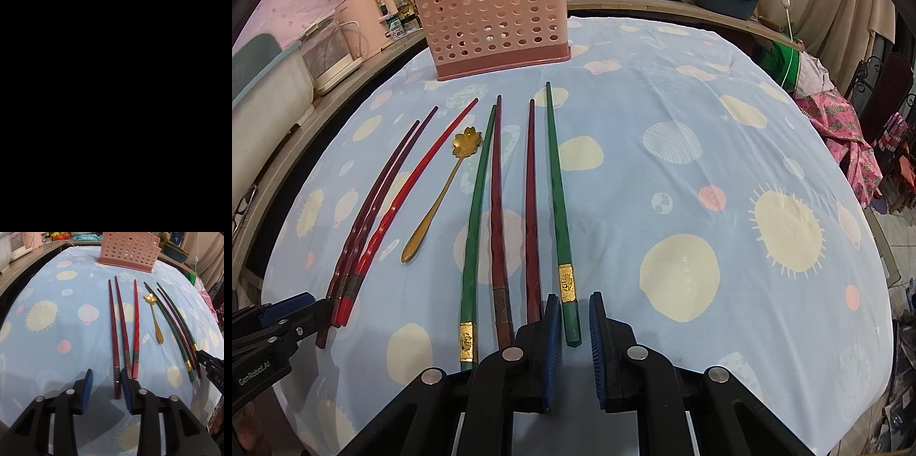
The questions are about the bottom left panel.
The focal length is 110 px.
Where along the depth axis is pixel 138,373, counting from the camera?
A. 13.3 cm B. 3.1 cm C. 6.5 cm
A
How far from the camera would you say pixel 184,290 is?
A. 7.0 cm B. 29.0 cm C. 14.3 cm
B
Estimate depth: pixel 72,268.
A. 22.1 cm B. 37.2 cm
A
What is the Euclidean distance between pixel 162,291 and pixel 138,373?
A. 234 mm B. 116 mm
A
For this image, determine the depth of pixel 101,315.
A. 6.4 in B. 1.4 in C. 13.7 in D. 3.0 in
A
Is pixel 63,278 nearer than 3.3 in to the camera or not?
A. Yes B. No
B
